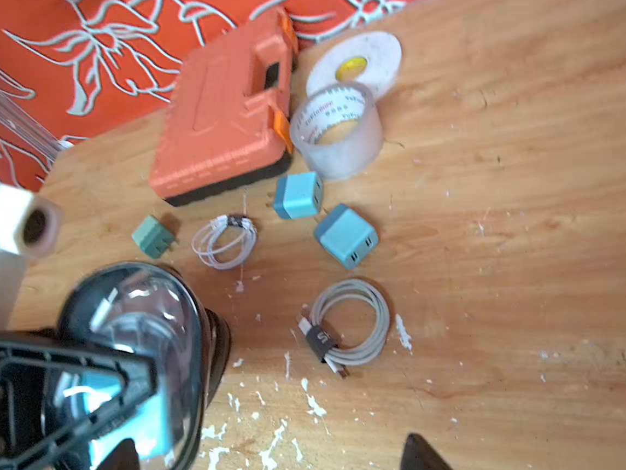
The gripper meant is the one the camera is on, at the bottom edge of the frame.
In the pointing direction, the distance still to close between the jaws and the teal plug @ column 144, row 433 is 5.3 cm.
In this image, the depth of the oval black-rimmed pouch @ column 144, row 319 is roughly 19.1 cm.
For the fingers to line up with the oval black-rimmed pouch @ column 144, row 319, the hand should shift 6.8 cm left.
